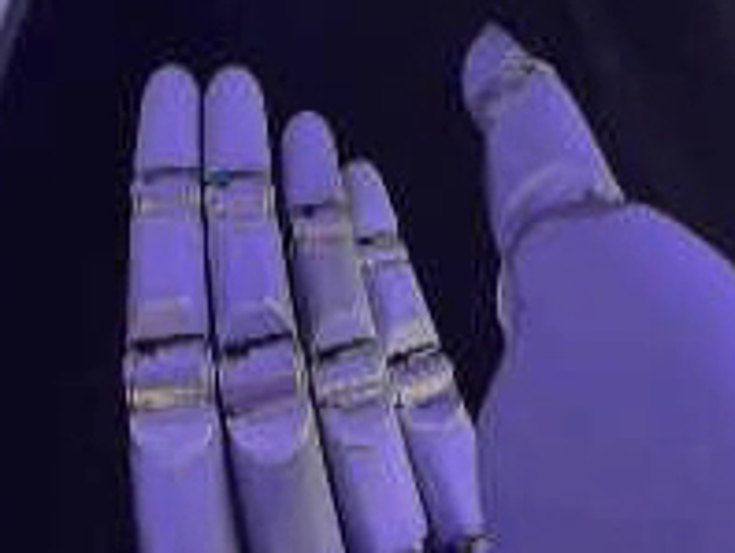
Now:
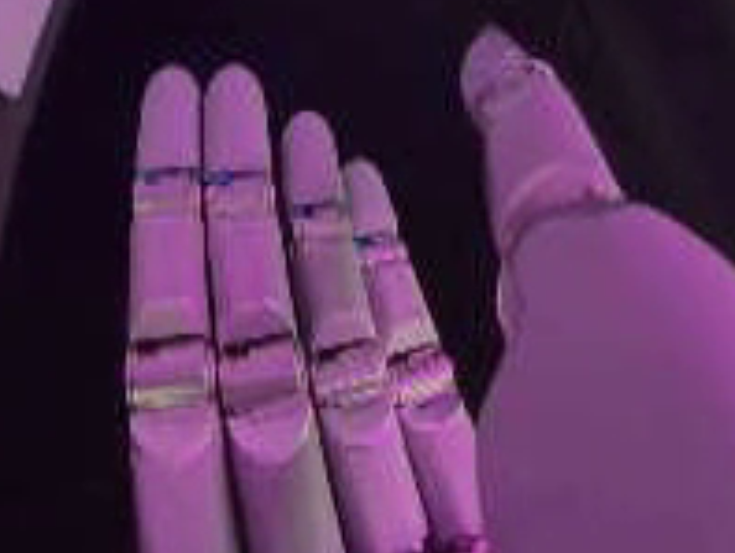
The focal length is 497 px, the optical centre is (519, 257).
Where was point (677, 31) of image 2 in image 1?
[664, 28]
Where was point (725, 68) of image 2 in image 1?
[712, 66]
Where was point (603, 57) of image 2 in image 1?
[588, 53]
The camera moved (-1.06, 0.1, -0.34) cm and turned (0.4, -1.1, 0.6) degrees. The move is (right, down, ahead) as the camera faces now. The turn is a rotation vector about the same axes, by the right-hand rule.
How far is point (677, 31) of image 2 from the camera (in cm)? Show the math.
Match in image 1: (664, 28)
Lens distortion: too large to triangulate
Estimated depth ≈ 67.1 cm
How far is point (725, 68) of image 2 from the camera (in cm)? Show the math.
Match in image 1: (712, 66)
Lens distortion: too large to triangulate
Estimated depth ≈ 70.6 cm
